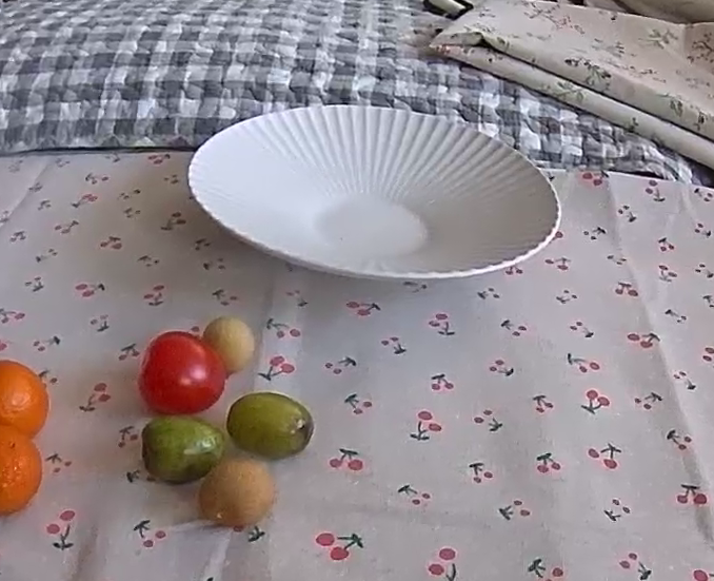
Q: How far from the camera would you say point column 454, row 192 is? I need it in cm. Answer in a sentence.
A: Measured from the camera, point column 454, row 192 is 50.1 cm away.
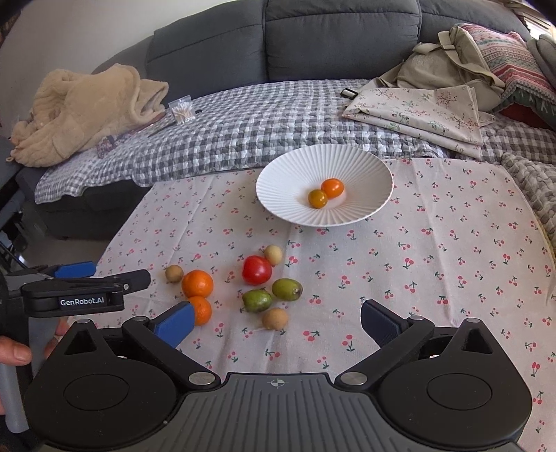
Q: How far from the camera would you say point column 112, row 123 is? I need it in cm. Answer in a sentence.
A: Measured from the camera, point column 112, row 123 is 89.9 cm away.
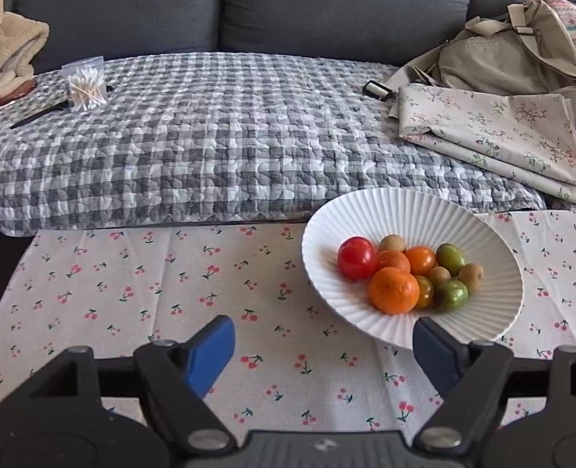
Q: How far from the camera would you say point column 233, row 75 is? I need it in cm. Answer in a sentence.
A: Measured from the camera, point column 233, row 75 is 69.0 cm away.
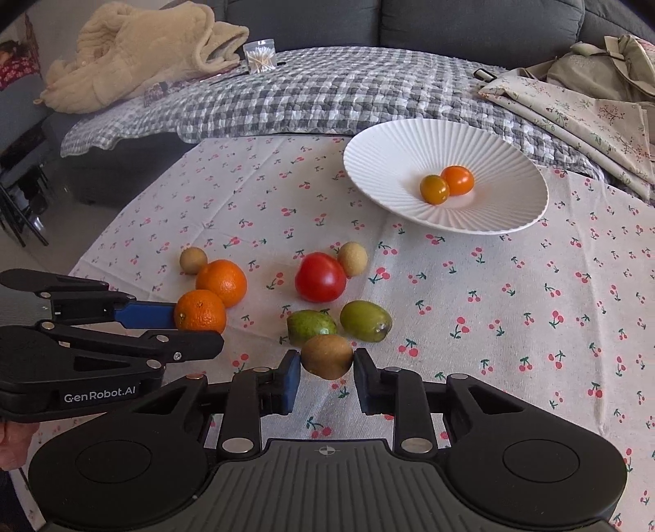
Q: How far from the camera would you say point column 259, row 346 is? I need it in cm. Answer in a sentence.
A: Measured from the camera, point column 259, row 346 is 22.1 cm away.
